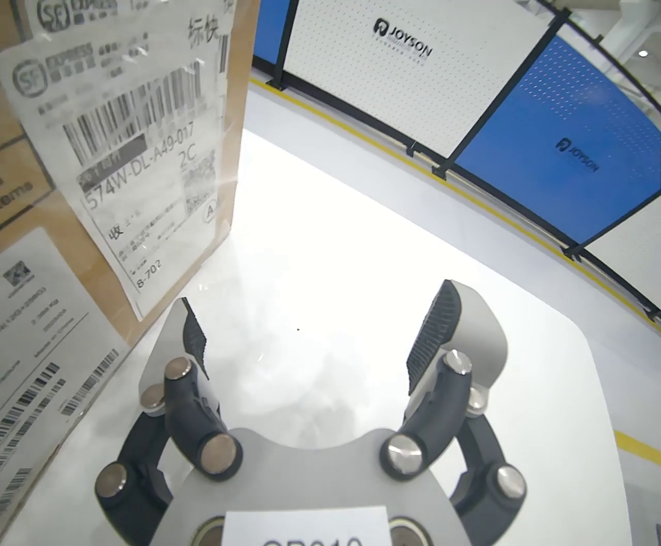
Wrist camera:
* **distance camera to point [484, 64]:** 1.50 m
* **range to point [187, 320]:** 0.10 m
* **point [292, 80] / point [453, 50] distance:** 1.14 m
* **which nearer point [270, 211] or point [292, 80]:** Point [270, 211]
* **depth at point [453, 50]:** 1.50 m
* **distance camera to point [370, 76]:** 1.73 m
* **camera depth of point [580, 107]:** 1.49 m
